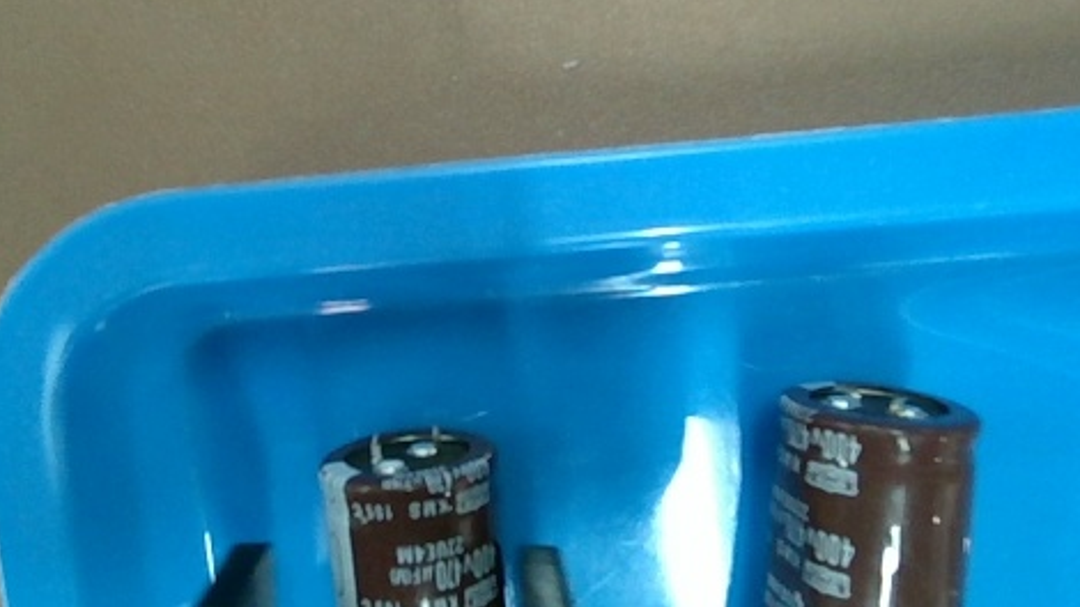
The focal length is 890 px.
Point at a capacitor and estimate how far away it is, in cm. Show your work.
Location: (423, 509)
Endpoints: (336, 600), (503, 581)
Apparent size = √((503 − 336)² + (600 − 581)²) = 168 px
Real size ≈ 2.7 cm
Depth = focal length × real size / apparent size = 890 × 2.7 / 168 = 14.3 cm
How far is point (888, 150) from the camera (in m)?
0.124
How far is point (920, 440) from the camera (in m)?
0.133
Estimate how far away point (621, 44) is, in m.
0.156
